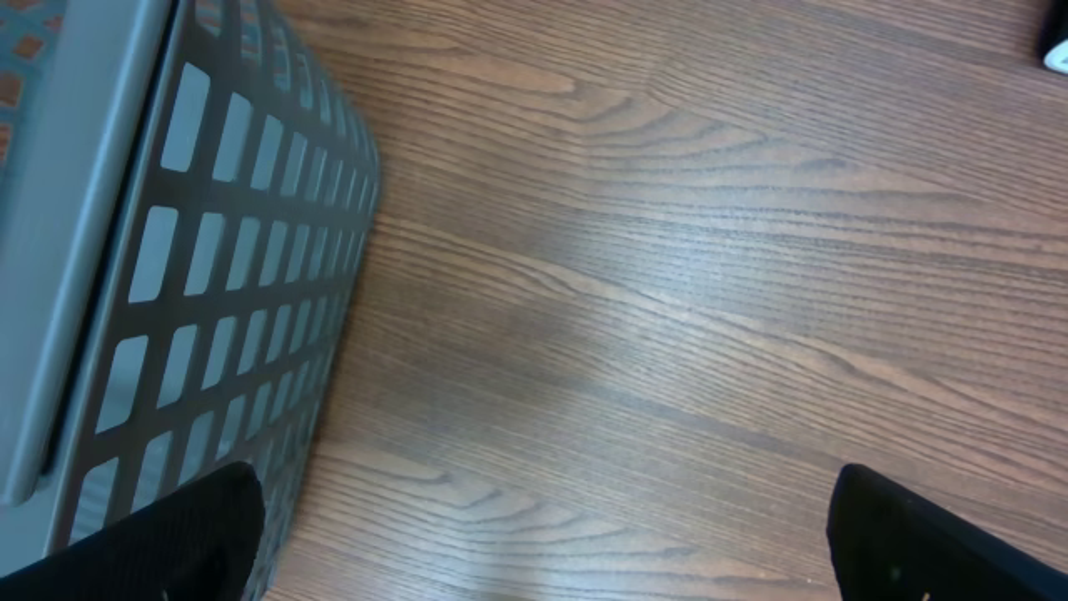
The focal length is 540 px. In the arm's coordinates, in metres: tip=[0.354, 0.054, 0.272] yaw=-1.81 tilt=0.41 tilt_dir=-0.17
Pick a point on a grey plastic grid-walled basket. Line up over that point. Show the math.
Grey plastic grid-walled basket: at (239, 219)
Spot straight below the gripper: (546, 333)
Offset right in the image ≈ -0.100 m
Offset up in the image ≈ 0.057 m
Image right, in the arm's axes = (cos(yaw), sin(yaw)) = (cos(-1.81), sin(-1.81)) = (-0.237, -0.972)
Image up, in the arm's axes = (-sin(yaw), cos(yaw)) = (0.972, -0.237)
Move = offset right × image right + offset up × image up = -0.100 × (-0.237, -0.972) + 0.057 × (0.972, -0.237) = (0.079, 0.084) m
Goal = tip + move = (0.354, 0.054) + (0.079, 0.084) = (0.433, 0.138) m
Length of the move = √(0.079² + 0.084²) = 0.115 m
Lined up before the move (within 0.02 m)? 0.115 ≥ 0.02, so no
